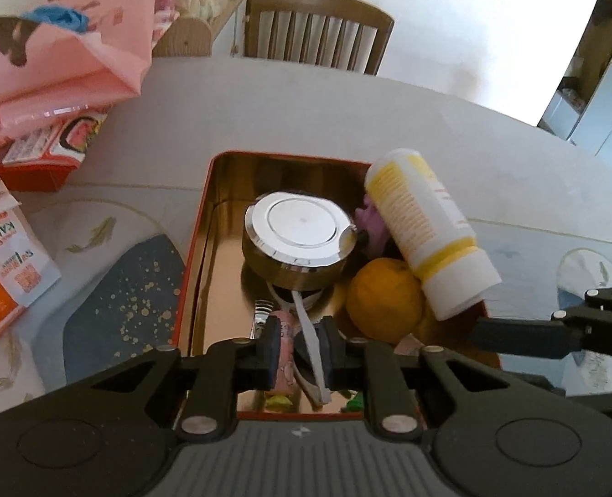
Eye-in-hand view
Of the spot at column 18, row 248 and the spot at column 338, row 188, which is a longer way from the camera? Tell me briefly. The spot at column 338, row 188 lies farther out.
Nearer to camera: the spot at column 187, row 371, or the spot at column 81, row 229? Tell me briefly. Pretty sure it's the spot at column 187, row 371.
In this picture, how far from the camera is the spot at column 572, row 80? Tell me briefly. I'd estimate 81.5 inches.
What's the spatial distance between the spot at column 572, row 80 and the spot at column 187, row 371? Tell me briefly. My estimate is 137.3 inches.
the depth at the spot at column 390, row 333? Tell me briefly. 7.9 inches.
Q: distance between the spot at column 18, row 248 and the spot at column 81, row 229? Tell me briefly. About 3.4 inches.
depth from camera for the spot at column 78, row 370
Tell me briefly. Approximately 7.2 inches.
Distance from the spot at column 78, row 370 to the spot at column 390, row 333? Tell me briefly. It comes to 8.2 inches.
